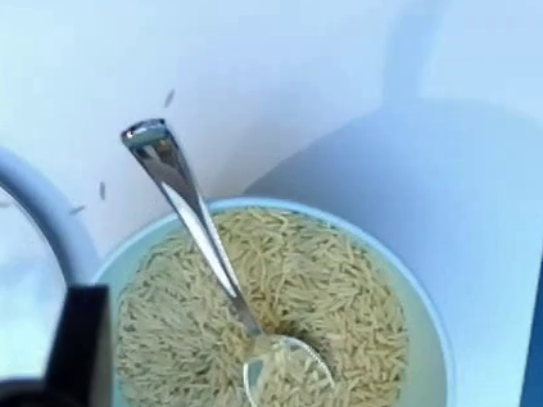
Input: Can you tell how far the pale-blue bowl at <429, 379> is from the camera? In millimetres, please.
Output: Approximately 379 millimeters.
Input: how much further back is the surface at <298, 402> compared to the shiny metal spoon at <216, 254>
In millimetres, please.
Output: My estimate is 58 millimeters.
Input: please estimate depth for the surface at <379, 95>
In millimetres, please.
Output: Roughly 405 millimeters.
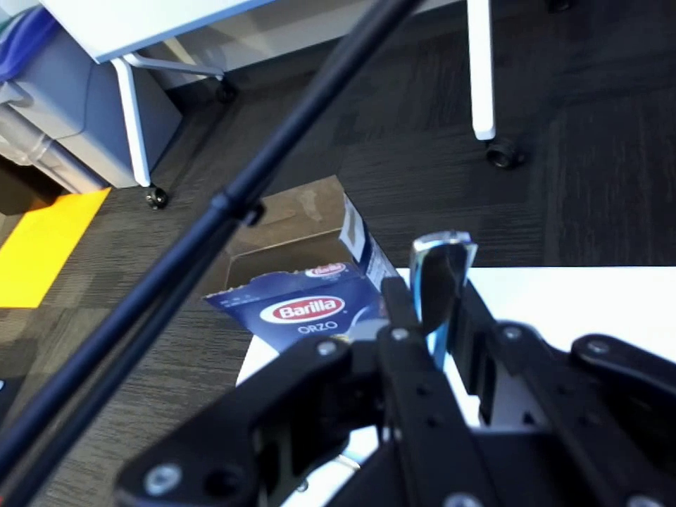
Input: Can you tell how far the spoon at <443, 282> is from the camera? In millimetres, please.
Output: Approximately 147 millimeters.
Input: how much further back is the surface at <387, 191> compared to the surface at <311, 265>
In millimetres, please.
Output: My estimate is 1088 millimeters.
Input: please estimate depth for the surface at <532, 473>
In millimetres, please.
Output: Roughly 86 millimeters.
